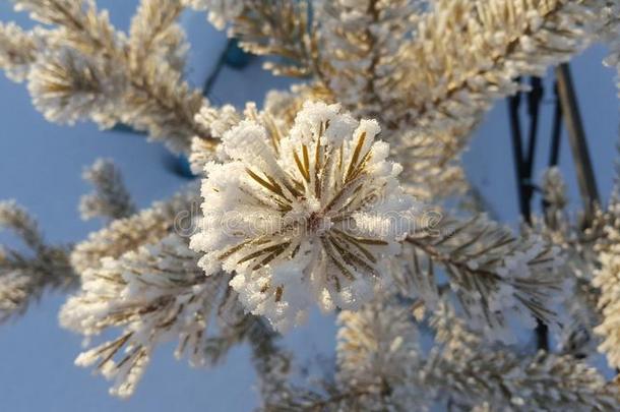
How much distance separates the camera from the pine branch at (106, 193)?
approximately 0.455 m

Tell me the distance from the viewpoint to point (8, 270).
approximately 0.361 m

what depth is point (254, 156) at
approximately 0.130 m

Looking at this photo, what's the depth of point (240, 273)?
approximately 0.137 m

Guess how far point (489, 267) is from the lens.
approximately 0.203 m

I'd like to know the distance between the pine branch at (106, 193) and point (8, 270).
approximately 0.106 m

